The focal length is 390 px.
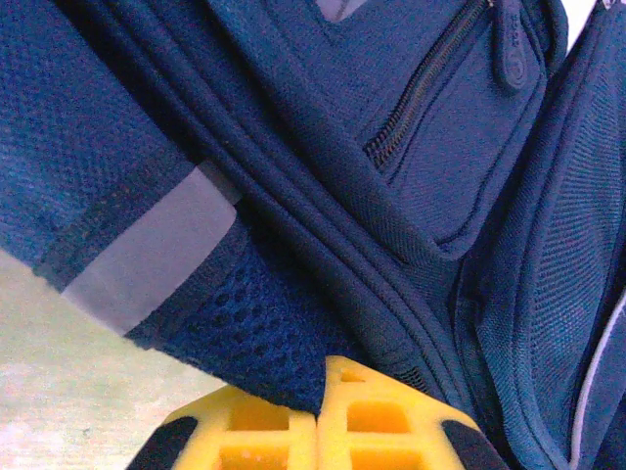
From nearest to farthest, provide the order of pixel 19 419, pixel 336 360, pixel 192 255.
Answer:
pixel 192 255, pixel 336 360, pixel 19 419

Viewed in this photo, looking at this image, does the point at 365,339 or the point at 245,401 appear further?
the point at 365,339

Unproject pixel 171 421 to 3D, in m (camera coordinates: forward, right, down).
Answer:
(0.063, -0.023, 0.031)

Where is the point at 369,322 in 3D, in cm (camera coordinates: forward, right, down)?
(9.3, 1.4, 2.1)

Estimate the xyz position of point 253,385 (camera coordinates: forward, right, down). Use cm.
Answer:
(6.5, -1.0, 2.6)

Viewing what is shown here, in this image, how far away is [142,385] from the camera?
5.52 inches

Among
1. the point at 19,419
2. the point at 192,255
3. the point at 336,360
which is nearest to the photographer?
the point at 192,255

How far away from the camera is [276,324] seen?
0.067m

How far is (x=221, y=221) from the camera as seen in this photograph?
6.5 cm

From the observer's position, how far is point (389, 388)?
7.4 cm

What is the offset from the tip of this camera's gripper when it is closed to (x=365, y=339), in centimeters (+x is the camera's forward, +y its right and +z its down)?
(-0.1, 1.2, -0.4)

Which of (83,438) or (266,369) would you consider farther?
(83,438)

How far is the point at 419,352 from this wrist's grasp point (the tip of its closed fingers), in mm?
28

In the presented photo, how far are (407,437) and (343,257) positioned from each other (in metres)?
0.041

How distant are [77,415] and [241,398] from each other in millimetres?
93

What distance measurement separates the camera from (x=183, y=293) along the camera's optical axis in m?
0.060

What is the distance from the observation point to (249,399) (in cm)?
7.1

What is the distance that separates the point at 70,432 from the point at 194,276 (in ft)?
0.358

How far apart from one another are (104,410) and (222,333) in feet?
0.336

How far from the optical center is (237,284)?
64 mm

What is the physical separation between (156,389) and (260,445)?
0.102 metres

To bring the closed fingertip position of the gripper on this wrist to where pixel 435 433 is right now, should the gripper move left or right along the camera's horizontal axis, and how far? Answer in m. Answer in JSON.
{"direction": "right", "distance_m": 0.018}

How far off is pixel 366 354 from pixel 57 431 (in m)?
0.107

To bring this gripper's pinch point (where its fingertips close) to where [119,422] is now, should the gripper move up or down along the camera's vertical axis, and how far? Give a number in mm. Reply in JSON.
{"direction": "down", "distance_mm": 37}

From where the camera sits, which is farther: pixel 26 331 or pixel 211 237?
pixel 26 331

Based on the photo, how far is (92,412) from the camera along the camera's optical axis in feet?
0.430

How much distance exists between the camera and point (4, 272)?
11.7cm
